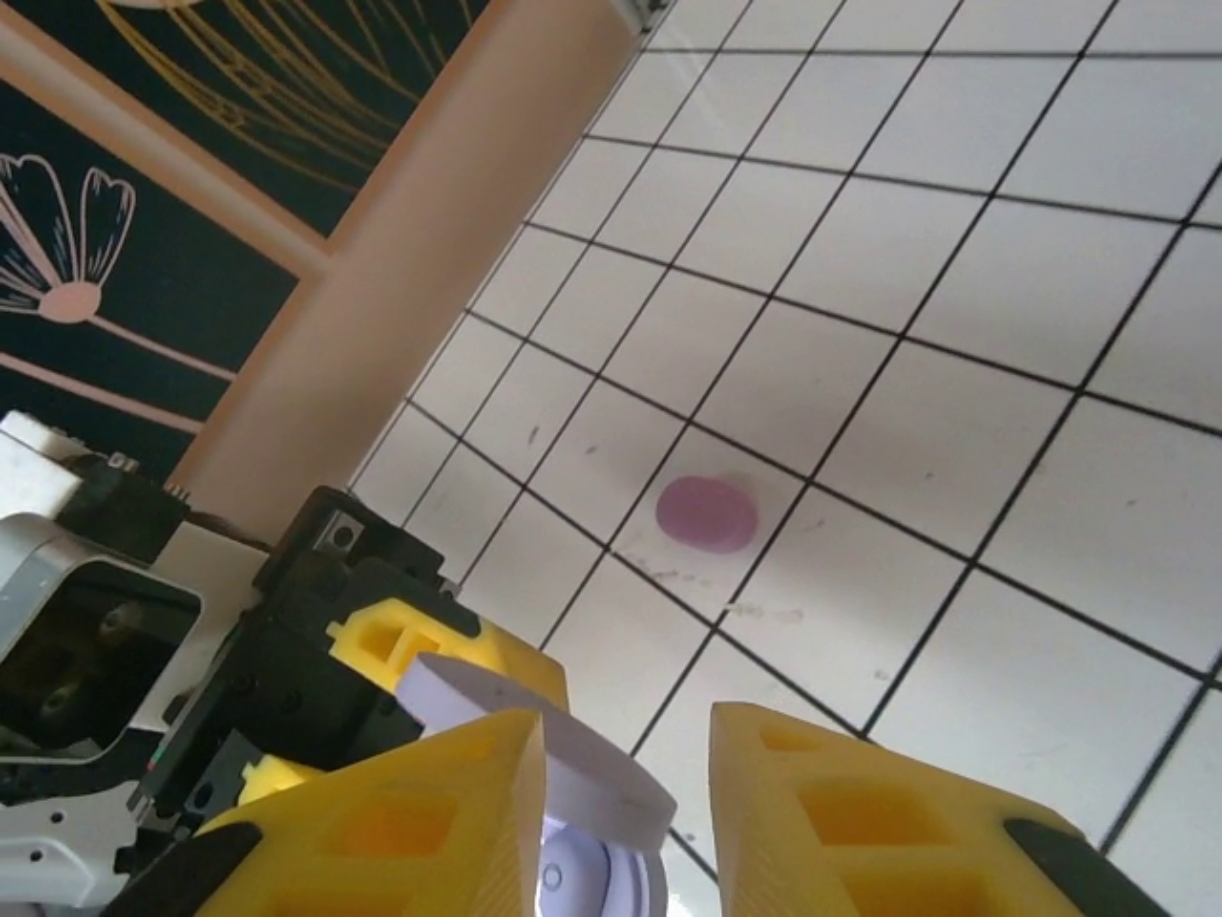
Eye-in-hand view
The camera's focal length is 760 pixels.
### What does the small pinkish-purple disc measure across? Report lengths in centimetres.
About 5.9 centimetres.

